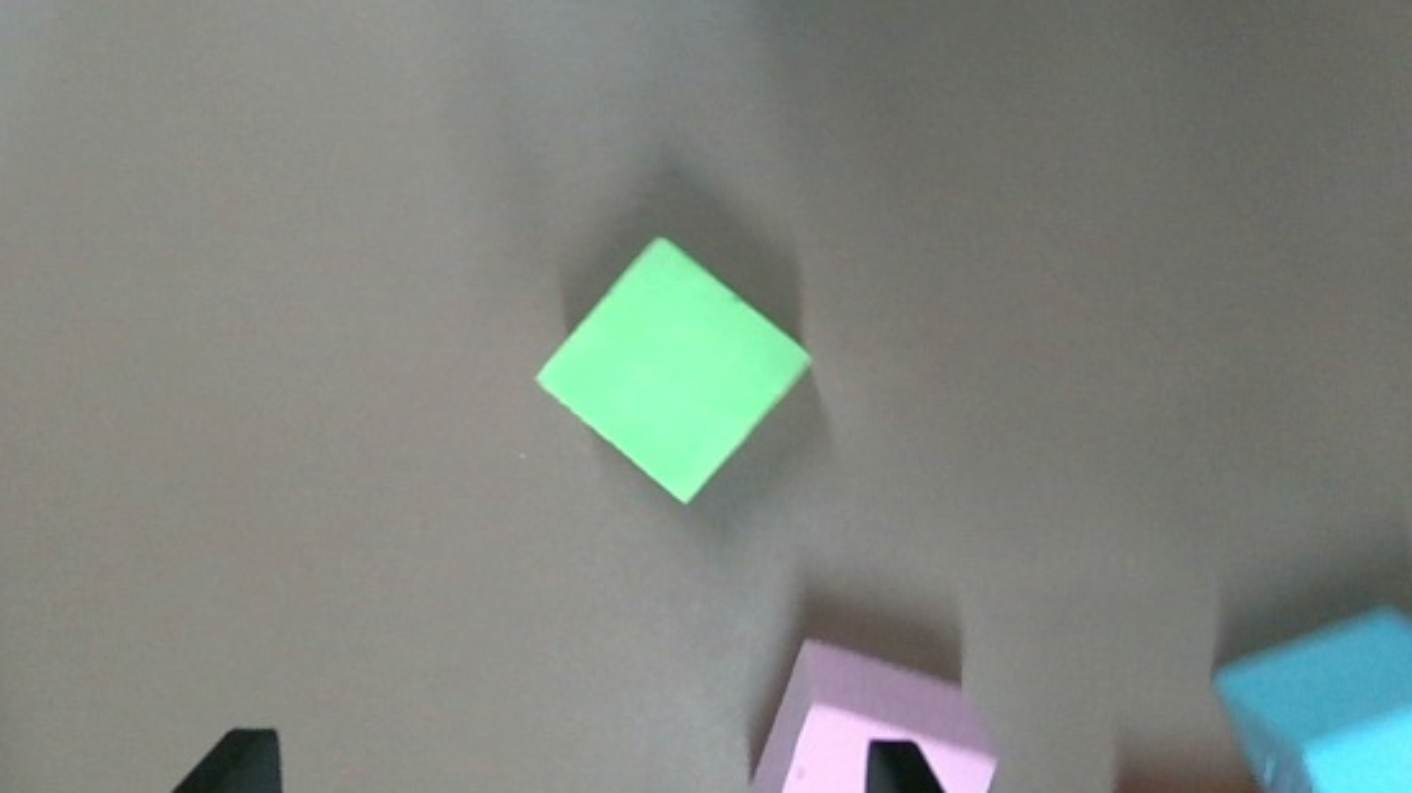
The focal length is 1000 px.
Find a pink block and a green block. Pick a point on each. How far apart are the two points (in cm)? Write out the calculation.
Pink block: pixel (850, 699), depth ≈ 32.4 cm
Green block: pixel (674, 367), depth ≈ 30.5 cm
Gap across the image ≈ 12.3 cm
Depth gap = 32.4 − 30.5 = 1.9 cm
Total distance = √(gap across the image² + depth gap²) = √(12.3² + 1.9²) = 12.4 cm
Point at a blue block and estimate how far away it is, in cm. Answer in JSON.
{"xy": [1339, 712], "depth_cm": 30.3}
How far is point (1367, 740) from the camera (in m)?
0.293
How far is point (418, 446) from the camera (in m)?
0.379
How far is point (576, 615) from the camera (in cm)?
37.9
